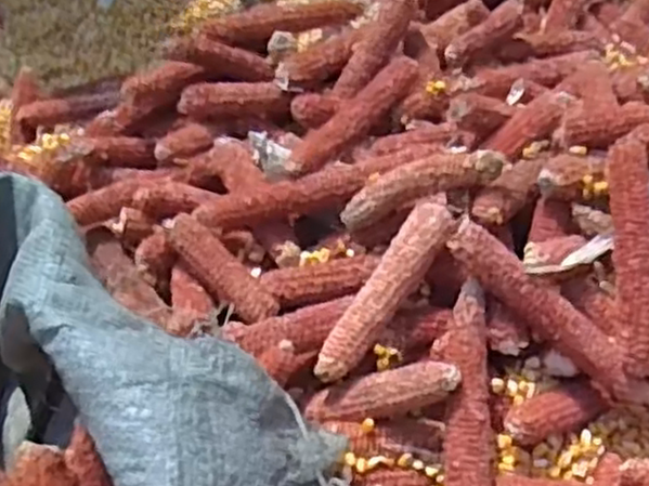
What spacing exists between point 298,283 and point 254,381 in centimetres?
16.0

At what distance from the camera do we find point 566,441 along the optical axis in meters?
0.53

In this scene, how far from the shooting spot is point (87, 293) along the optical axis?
1.588ft

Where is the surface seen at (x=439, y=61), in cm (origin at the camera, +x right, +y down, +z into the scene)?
(11.1, -17.6, 77.7)

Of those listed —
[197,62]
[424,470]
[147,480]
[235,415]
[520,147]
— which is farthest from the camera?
[197,62]

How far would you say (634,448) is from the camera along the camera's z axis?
54.0 cm

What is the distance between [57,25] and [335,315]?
0.68 metres

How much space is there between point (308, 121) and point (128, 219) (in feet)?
0.57

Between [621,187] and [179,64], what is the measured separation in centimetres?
42.0

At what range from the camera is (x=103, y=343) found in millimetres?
451

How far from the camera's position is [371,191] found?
1.968ft

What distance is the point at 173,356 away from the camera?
45.8 centimetres

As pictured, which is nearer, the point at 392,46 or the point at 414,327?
the point at 414,327

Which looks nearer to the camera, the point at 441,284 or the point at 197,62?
the point at 441,284

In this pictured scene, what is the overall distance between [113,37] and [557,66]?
0.57m

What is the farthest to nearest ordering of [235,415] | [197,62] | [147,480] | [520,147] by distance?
[197,62] > [520,147] > [235,415] > [147,480]

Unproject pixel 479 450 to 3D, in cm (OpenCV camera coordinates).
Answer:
(9.7, 13.0, 50.1)

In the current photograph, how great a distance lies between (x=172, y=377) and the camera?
0.45 m

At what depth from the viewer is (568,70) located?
2.575 ft

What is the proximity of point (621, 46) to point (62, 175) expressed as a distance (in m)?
0.57

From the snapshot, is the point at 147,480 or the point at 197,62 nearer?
the point at 147,480

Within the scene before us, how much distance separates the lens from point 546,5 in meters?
0.88

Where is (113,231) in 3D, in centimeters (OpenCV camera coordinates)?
(-17.4, -1.0, 68.4)
